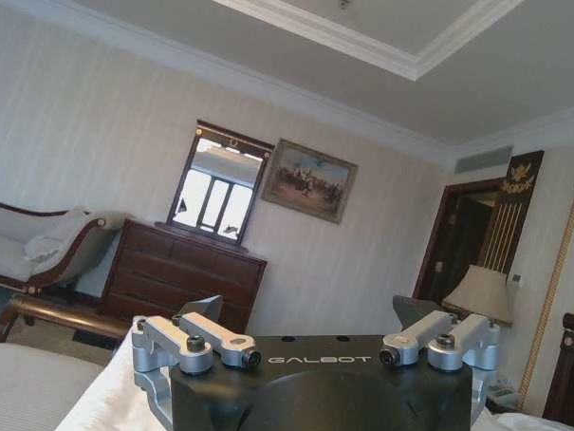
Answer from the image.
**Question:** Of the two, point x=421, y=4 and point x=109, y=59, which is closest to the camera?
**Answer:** point x=421, y=4

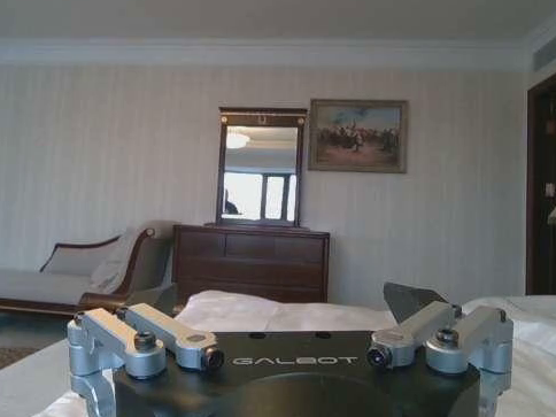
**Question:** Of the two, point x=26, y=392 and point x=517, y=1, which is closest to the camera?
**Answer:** point x=26, y=392

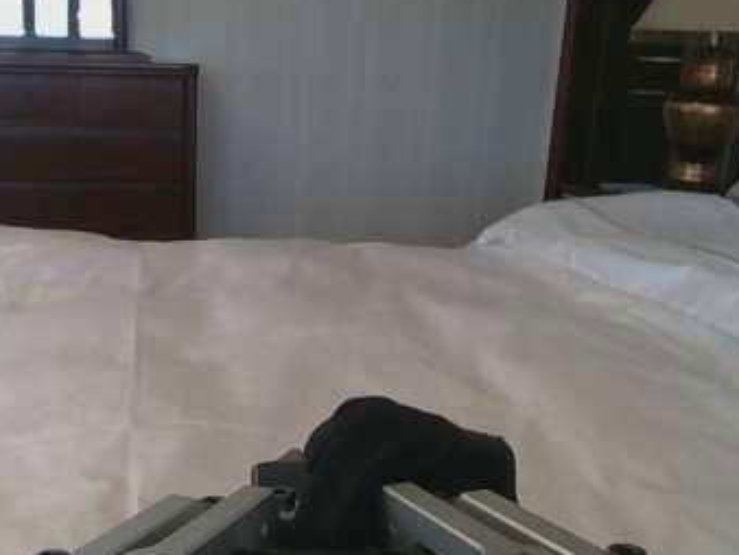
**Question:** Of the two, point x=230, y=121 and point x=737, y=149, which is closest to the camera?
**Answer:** point x=737, y=149

